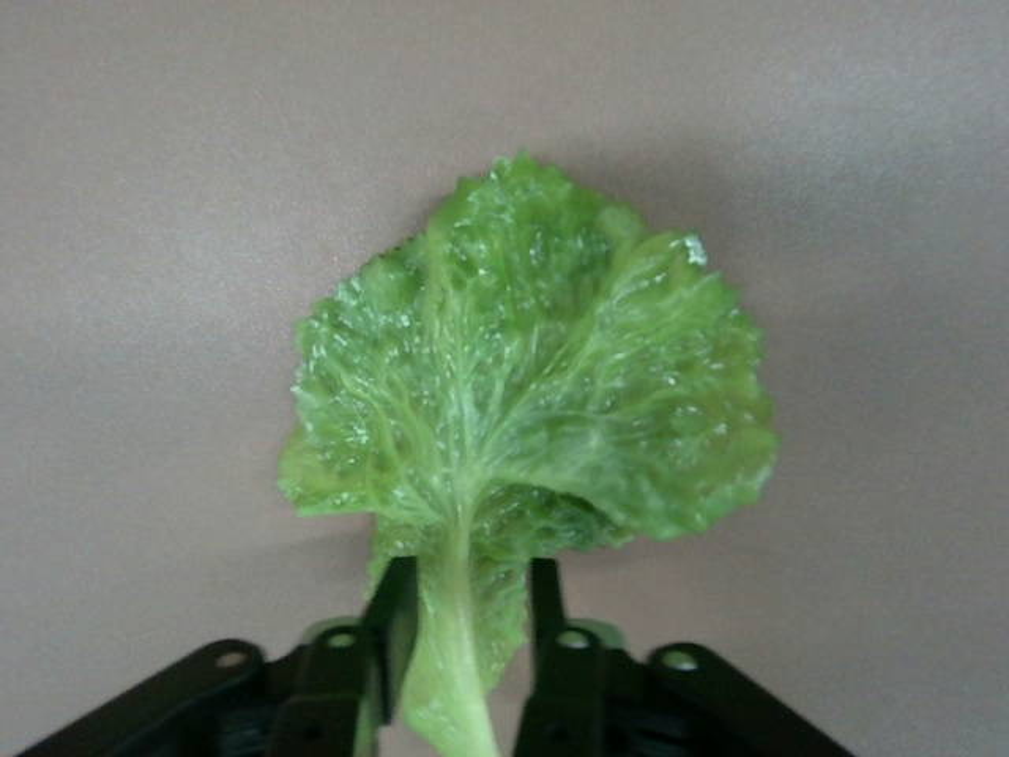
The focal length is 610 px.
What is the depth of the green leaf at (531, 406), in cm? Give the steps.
Real size ≈ 12.6 cm
Edge pixels: (369, 568), (698, 241)
Size in pixels = √((698 - 369)² + (568 - 241)²) = 464 px
Distance = focal length · real size / size in pixels = 610 · 12.6 / 464 = 16.6 cm
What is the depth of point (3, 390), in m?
0.174
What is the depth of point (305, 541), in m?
0.185
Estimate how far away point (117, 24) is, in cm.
15.3
